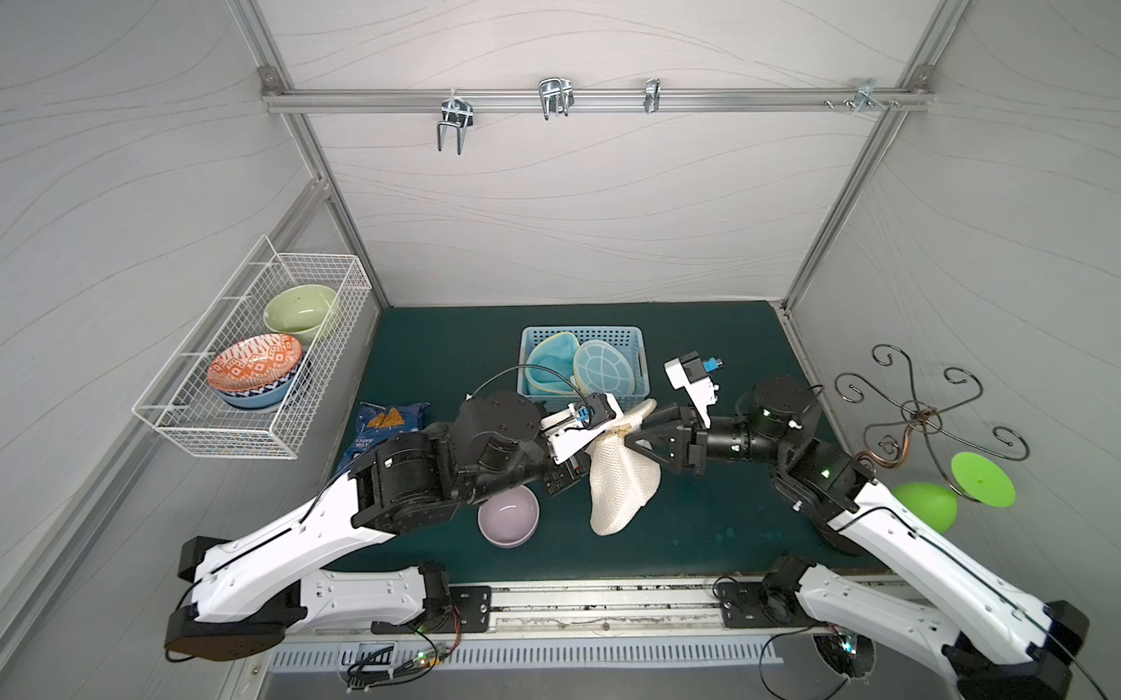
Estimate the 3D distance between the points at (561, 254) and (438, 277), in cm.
36.2
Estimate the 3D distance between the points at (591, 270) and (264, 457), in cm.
85.2
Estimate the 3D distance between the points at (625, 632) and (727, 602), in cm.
18.7
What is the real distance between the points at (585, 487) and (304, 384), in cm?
44.6
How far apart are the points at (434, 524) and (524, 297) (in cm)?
93.2
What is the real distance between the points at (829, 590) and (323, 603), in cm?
67.3
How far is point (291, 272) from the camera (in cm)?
79.7
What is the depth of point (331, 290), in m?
0.735
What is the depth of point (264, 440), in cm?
56.0
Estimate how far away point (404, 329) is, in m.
1.200
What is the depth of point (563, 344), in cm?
104.8
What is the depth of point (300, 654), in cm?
71.3
